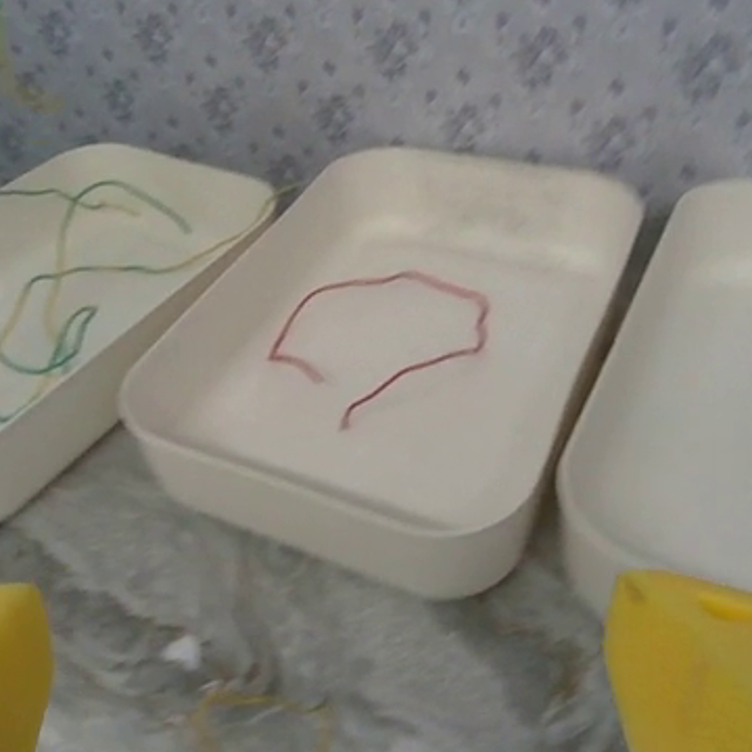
From the jaws, how far left or right is the tray near (414, 496)? Roughly is fine.
Answer:
Right by 59 millimetres.
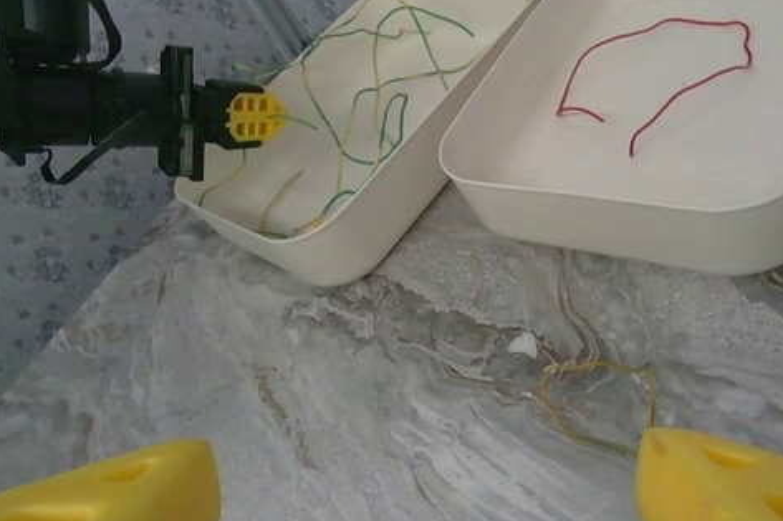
From the jaws, how far left or right is the tray near (720, 191)? Roughly is fine.
Answer:
Right by 207 millimetres.
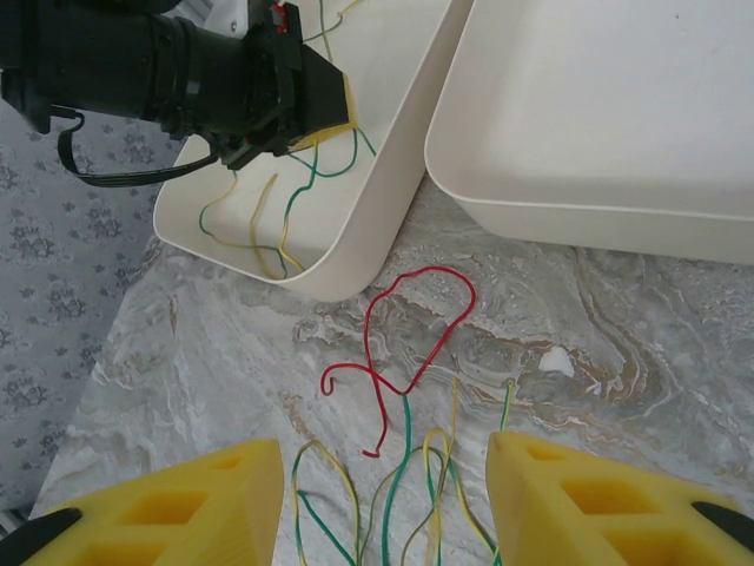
From the jaws, how far left or right is the tray near (593, 123)? Roughly is fine.
Answer:
Right by 156 millimetres.
